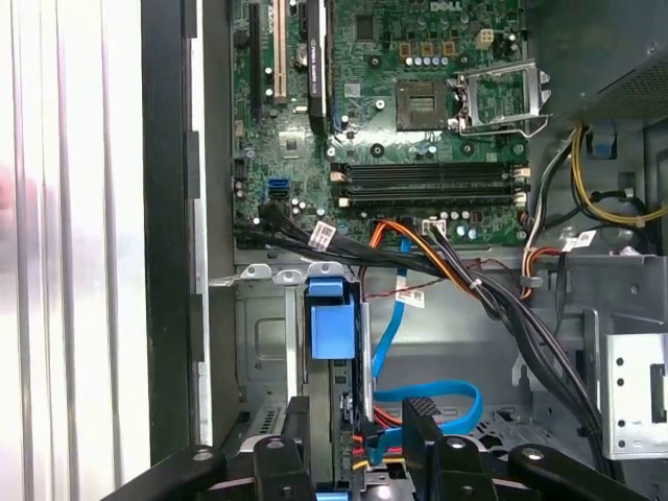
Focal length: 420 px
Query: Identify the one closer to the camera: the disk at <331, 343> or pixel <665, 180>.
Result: disk at <331, 343>
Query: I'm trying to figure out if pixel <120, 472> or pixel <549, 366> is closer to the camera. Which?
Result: pixel <549, 366>
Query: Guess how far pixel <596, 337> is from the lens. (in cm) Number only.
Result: 25.7
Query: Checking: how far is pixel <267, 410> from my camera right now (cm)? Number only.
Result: 34.0
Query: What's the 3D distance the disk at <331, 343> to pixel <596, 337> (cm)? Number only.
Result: 17.5
